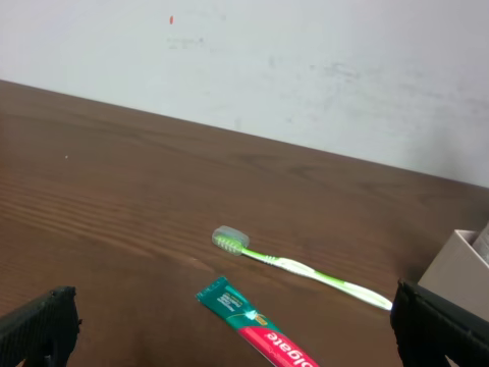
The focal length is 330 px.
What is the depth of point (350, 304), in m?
0.32
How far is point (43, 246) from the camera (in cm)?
31.7
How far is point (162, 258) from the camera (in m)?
0.33
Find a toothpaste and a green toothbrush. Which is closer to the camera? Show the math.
Toothpaste: at (220, 297), depth ~ 29.0 cm
Green toothbrush: at (229, 239), depth ~ 35.4 cm
Comparison: 29.0 < 35.4
Answer: toothpaste
